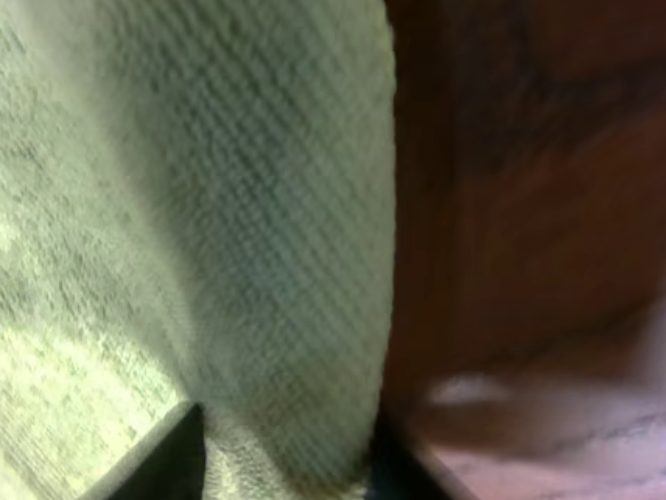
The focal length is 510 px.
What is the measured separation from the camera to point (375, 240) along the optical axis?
0.07m

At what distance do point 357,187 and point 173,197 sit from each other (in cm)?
2.9

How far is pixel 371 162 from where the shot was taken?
67 millimetres

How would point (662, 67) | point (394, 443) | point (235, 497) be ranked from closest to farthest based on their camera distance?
point (662, 67) < point (394, 443) < point (235, 497)

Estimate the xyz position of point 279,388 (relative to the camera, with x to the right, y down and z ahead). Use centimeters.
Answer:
(-0.9, 2.3, 8.4)

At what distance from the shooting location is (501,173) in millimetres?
63

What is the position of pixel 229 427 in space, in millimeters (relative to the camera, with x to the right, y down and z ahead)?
(-20, 34, 94)

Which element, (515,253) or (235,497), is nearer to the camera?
(515,253)

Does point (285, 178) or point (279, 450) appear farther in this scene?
point (279, 450)

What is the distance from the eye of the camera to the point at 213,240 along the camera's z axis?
7.7cm

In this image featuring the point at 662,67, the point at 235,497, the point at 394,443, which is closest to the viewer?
the point at 662,67

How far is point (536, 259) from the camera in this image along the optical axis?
0.220 feet

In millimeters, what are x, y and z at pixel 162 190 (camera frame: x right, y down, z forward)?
(-27, -9, 76)

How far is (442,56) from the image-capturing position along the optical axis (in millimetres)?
60

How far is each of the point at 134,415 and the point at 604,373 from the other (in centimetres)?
9.2

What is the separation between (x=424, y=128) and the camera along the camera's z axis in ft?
0.21

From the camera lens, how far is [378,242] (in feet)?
0.24

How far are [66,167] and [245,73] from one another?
42 mm

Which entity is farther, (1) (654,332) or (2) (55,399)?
(2) (55,399)

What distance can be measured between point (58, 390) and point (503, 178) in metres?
0.11

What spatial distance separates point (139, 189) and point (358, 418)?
0.05 meters

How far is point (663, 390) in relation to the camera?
0.07 meters

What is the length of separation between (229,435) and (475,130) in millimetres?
70
